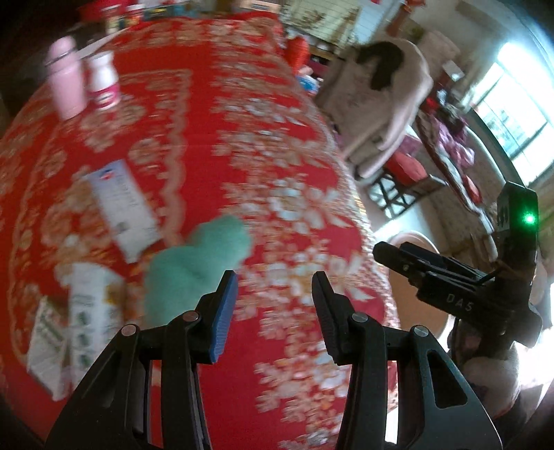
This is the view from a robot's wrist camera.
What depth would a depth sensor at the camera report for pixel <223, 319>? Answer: 8.3 cm
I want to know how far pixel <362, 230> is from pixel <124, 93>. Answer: 49.5 cm
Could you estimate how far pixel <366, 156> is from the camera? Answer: 80.1 cm
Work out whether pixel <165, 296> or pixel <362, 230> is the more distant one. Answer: Pixel <362, 230>
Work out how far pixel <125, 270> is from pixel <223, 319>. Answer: 15.7 cm
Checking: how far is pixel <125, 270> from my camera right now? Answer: 17.4 cm
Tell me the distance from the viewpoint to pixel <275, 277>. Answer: 22.2 cm
